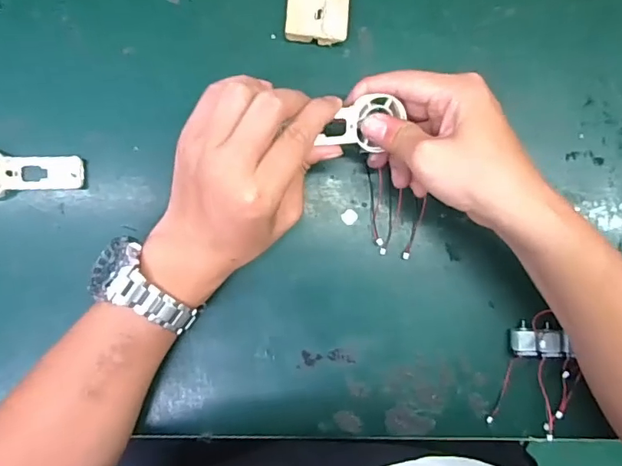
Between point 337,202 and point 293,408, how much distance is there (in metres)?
0.171

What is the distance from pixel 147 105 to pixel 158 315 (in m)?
0.173

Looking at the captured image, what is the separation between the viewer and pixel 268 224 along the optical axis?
0.323 meters

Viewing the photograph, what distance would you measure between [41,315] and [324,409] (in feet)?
0.784

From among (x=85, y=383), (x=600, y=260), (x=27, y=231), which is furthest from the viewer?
(x=27, y=231)

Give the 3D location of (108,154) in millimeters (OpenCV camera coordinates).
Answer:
(-162, -62, 412)

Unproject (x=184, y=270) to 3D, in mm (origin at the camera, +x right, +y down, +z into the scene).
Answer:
(-85, 26, 345)

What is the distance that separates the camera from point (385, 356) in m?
0.410

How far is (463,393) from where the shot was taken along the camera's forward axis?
0.411 metres

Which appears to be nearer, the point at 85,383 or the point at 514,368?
the point at 85,383

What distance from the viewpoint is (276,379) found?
1.341 ft

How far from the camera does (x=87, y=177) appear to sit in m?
0.409

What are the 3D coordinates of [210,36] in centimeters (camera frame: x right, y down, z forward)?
(-7.9, -15.5, 40.9)

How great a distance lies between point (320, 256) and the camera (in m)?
0.411

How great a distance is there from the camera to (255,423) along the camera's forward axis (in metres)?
0.410

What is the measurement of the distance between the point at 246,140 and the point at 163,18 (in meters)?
0.176

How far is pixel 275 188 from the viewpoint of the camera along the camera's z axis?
0.306 meters

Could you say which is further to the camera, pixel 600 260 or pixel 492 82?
pixel 492 82

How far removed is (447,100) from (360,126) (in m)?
0.060

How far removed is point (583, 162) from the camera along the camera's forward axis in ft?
1.361

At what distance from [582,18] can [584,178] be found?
130mm

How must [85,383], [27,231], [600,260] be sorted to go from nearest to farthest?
[600,260], [85,383], [27,231]

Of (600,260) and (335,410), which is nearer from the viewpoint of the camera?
(600,260)
